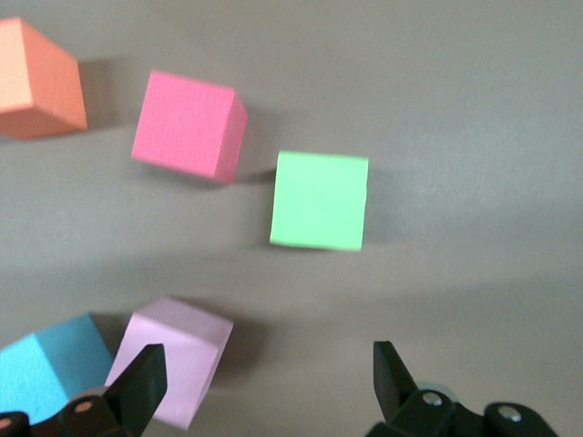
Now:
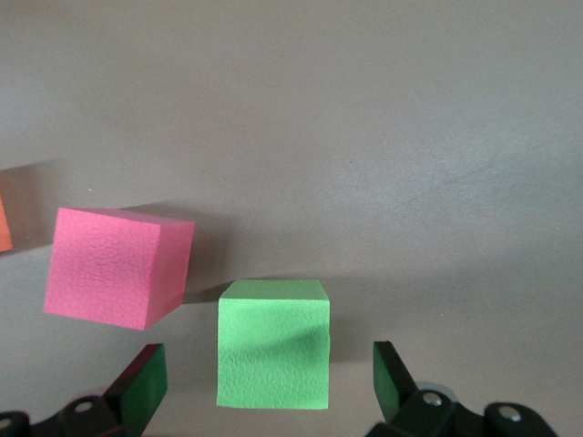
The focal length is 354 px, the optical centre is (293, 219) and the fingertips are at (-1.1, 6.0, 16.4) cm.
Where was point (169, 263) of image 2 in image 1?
[232, 133]
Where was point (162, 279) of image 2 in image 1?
[227, 142]
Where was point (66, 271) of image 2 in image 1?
[153, 120]
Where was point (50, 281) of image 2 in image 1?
[139, 130]
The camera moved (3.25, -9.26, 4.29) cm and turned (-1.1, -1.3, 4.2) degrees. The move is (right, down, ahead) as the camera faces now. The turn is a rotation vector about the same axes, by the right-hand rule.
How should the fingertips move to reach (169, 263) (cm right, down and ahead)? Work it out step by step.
Match in image 1: (232, 133)
Lens distortion: small
With the camera's turn undone = (232, 133) rotated by (1.1, 1.3, -4.2) degrees = (234, 131)
Parallax in y = 131 - 263 = -132 px
Pixels from centre = 131 - 219 = -88 px
Depth = (focal length * move down - pixels from centre * move ahead) / parallax = (354 * (-9.26) - (-88) * 4.29) / (-132) = (-3278.04 - (-377.52)) / (-132) = -2900.52 / (-132) = 22.0 cm
Right of the camera = (x - centre x) * depth / focal length = (169 - 293) * 22.0 / 354 = -7.7 cm
Down from the camera = (y - centre y) * depth / focal length = (263 - 219) * 22.0 / 354 = 2.7 cm
From the fingertips = (right, down, depth) - fingertips = (-7.7, 2.7, 22.0) - (-1.1, 6.0, 16.4) = (-6.6, -3.3, 5.6) cm
Would the fingertips close on that exact spot? no
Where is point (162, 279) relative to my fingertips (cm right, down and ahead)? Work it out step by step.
Match in image 1: (227, 142)
Lens distortion: small
With the camera's turn undone = (227, 142) rotated by (1.1, 1.3, -4.2) degrees = (229, 140)
Parallax in y = 140 - 279 = -139 px
Pixels from centre = 140 - 219 = -79 px
Depth = (focal length * move down - pixels from centre * move ahead) / parallax = (354 * (-9.26) - (-79) * 4.29) / (-139) = (-3278.04 - (-338.91)) / (-139) = -2939.13 / (-139) = 21.1 cm
Right of the camera = (x - centre x) * depth / focal length = (162 - 293) * 21.1 / 354 = -7.8 cm
Down from the camera = (y - centre y) * depth / focal length = (279 - 219) * 21.1 / 354 = 3.6 cm
From the fingertips = (right, down, depth) - fingertips = (-7.8, 3.6, 21.1) - (-1.1, 6.0, 16.4) = (-6.7, -2.4, 4.7) cm
Would the fingertips close on that exact spot? no
